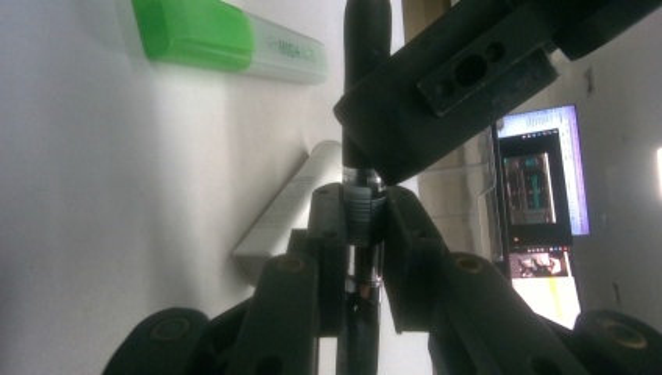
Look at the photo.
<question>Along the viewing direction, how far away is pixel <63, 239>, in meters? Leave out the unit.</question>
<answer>0.081</answer>
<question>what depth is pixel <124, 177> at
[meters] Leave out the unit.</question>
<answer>0.096</answer>
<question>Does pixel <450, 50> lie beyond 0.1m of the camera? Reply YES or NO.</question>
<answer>NO.</answer>
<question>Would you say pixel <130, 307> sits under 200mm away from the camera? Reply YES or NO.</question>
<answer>YES.</answer>
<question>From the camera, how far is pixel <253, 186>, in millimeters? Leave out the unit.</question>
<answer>150</answer>
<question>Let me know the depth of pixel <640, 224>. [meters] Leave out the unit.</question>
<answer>2.528</answer>
